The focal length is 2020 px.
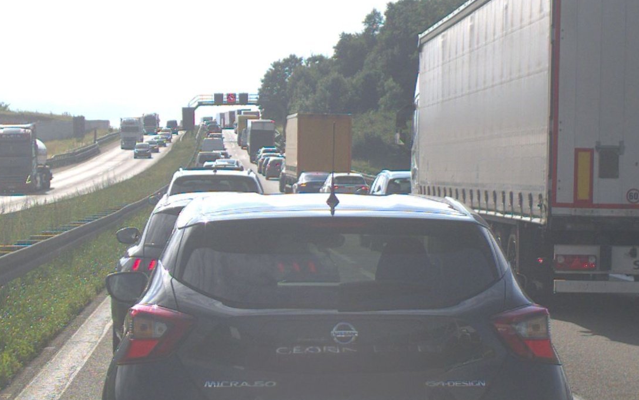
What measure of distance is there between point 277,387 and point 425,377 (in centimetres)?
64

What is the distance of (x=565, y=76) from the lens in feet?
68.7

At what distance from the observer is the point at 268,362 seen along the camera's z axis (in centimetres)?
715

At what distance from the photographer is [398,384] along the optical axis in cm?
714

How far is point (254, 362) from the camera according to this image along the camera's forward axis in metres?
7.11

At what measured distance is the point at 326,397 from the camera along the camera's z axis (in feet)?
23.1

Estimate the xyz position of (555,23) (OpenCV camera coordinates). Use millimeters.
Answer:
(2452, -1822, 21065)

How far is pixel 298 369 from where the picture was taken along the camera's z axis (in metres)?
7.02

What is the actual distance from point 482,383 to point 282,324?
0.73m

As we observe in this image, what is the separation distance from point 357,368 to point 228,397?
18.8 inches

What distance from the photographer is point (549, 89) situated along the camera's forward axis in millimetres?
21877

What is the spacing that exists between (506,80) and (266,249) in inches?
736

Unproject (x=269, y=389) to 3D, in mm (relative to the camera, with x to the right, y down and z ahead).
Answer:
(-177, 658, 7048)

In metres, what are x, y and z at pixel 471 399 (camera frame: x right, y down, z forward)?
(0.53, 0.69, 7.03)

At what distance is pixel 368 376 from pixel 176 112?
3.80 ft

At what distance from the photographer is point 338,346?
23.1ft

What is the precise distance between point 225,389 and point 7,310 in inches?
409

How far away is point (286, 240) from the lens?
23.6 feet
